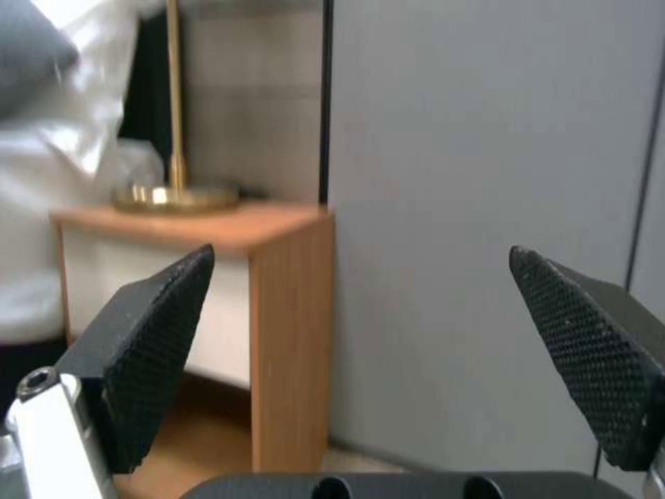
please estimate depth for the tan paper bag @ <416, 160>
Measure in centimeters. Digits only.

Tan paper bag not visible

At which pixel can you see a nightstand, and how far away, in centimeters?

<277, 277>, 51.4 centimetres

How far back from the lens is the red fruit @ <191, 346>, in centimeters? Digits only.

Red fruit not visible

